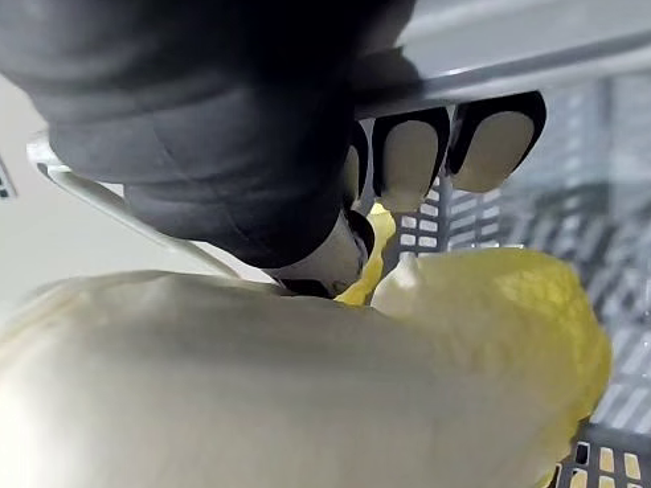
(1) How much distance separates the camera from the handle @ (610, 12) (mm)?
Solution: 54
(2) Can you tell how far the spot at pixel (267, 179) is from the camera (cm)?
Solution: 6.3
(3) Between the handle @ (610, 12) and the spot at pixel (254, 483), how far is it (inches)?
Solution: 3.6
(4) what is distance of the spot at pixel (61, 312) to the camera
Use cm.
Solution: 8.2
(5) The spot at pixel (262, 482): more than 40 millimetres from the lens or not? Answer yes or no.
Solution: yes
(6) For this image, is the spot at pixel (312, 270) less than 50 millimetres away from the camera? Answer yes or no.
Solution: no
